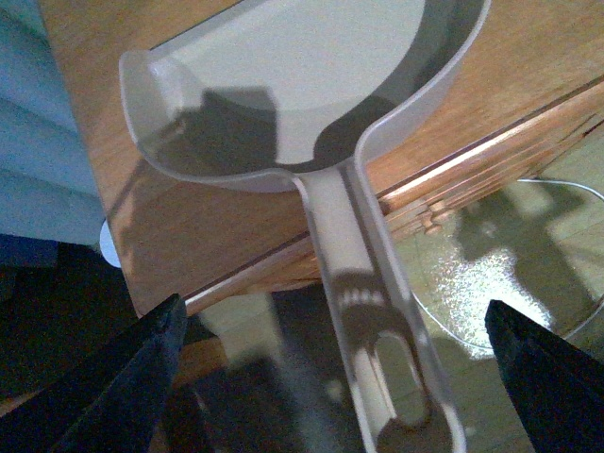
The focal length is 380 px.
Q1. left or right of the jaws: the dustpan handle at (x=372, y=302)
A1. right

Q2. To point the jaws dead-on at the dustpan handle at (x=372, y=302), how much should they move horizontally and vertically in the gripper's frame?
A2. Right 0.7 in, down 1.0 in

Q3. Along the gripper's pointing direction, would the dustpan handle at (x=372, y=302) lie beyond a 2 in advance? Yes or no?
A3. No

